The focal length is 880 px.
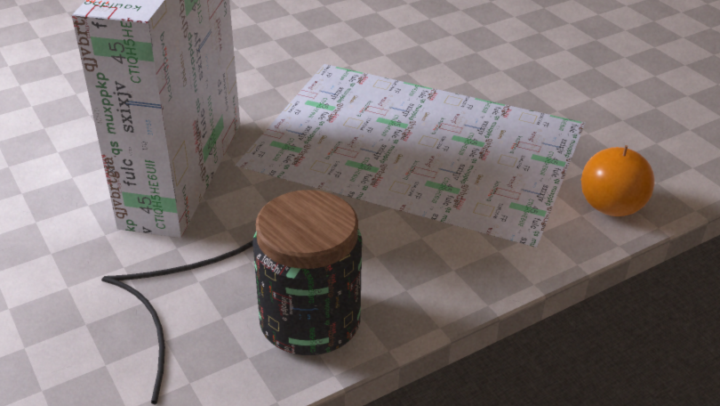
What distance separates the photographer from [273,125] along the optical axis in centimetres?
90.4

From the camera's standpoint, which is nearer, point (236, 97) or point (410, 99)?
point (236, 97)

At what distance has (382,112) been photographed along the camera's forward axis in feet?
3.04

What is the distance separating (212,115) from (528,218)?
303mm

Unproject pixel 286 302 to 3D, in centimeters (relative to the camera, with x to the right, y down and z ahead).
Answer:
(-5.2, 7.1, 62.7)

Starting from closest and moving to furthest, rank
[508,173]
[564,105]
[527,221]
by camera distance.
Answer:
[527,221]
[508,173]
[564,105]

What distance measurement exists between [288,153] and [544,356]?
101.7 centimetres

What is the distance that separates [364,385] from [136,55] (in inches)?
11.70

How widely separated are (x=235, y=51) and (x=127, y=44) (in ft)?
1.23

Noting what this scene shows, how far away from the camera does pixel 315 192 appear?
2.138ft

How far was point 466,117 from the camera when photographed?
92.2 cm

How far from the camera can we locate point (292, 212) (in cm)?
63.4

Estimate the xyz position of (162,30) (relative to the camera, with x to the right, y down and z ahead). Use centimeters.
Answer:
(-14.9, -13.0, 66.5)

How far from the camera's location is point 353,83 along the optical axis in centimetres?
97.1

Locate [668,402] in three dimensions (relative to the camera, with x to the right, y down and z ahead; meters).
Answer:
(0.573, 0.370, 1.638)

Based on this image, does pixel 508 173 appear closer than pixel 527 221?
No

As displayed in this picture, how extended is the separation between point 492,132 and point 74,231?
0.42 m

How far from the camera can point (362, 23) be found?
1078 mm

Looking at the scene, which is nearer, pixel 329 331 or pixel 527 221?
pixel 329 331

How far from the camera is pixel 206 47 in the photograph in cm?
77.1

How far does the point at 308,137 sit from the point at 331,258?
0.30 metres

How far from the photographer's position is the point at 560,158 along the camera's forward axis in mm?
867

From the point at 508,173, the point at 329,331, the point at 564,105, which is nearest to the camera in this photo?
the point at 329,331
